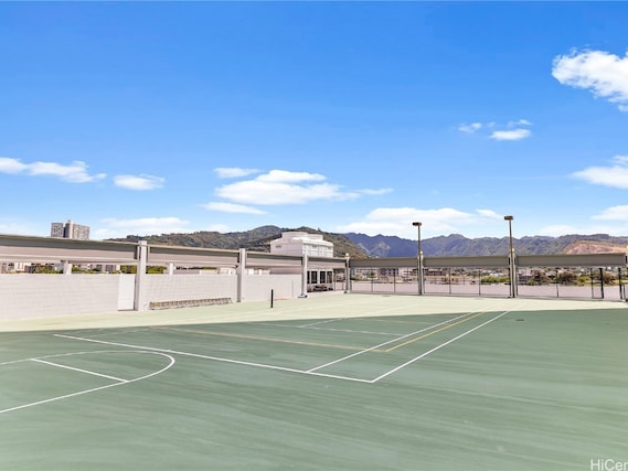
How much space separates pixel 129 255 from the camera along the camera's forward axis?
33.8 m

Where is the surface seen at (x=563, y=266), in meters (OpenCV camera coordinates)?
(30.33, 3.78, 44.31)

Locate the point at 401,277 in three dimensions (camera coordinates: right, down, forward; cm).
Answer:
(1578, 759, 6682)

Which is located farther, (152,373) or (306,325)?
(306,325)

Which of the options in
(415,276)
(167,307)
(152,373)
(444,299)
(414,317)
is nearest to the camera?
(152,373)

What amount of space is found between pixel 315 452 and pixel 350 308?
96.9 feet

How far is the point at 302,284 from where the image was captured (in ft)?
175

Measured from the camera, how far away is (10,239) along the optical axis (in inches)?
1062

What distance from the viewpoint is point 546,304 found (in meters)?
38.7

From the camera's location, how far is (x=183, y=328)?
23.1 m

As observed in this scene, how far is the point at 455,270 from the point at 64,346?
50.8m

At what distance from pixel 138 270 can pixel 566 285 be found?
2129 inches

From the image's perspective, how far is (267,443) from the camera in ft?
23.1

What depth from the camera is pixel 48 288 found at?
29000mm

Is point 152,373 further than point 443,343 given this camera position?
No

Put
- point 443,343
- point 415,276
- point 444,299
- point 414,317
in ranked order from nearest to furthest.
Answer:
point 443,343 < point 414,317 < point 444,299 < point 415,276

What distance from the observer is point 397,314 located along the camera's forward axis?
29.8m

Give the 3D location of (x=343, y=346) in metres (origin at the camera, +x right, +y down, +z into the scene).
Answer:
(1.33, 4.92, 16.43)

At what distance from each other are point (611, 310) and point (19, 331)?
43449mm

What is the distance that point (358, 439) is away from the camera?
7.12 meters

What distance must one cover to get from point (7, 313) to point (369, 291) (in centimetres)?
4556

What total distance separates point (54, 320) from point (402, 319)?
24.8 m

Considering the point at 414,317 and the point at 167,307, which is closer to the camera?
the point at 414,317
